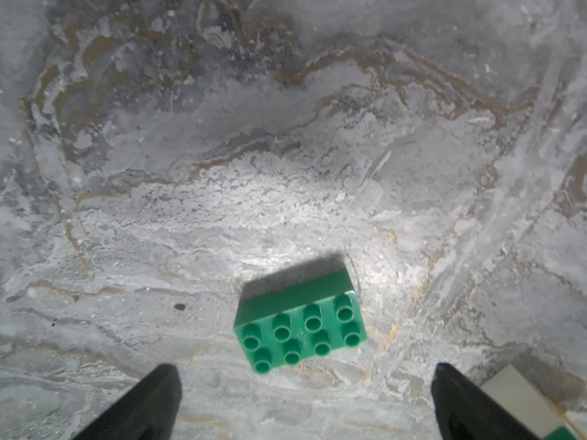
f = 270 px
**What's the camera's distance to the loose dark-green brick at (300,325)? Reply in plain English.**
The estimated depth of the loose dark-green brick at (300,325) from the camera is 13.7 centimetres.

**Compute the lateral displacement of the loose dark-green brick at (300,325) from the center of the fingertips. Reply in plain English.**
Centering the tool tip on the loose dark-green brick at (300,325) calls for a sideways translation of 0.3 centimetres to the left.

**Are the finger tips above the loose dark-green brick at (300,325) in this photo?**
No.

